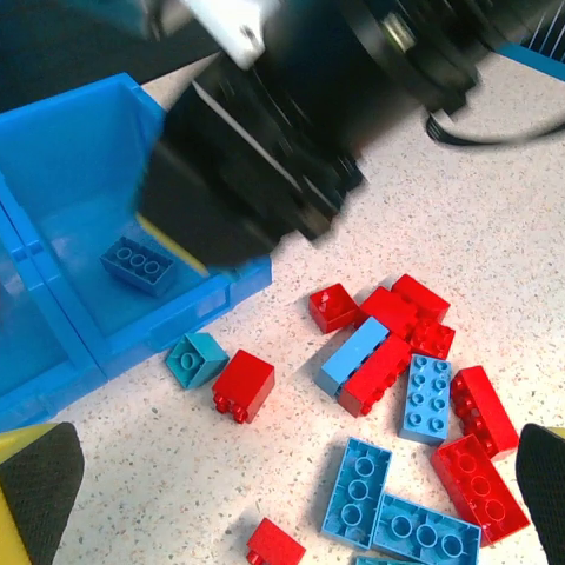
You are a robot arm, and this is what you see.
Would the fingertips move past the red lego at 243,384 with the gripper advancing 14 inches? Reply YES or NO. YES
Considering only horizontal position, should the teal lego at 193,356 be moved right or left to be centred in the frame? right
Hey, the place where the teal lego at 193,356 is: how would the red lego at 243,384 have to move to get there, in the camera's left/right, up/down and forward/back? Report lengths in inches. 1.6 inches to the left / 0.7 inches up / 0.9 inches forward
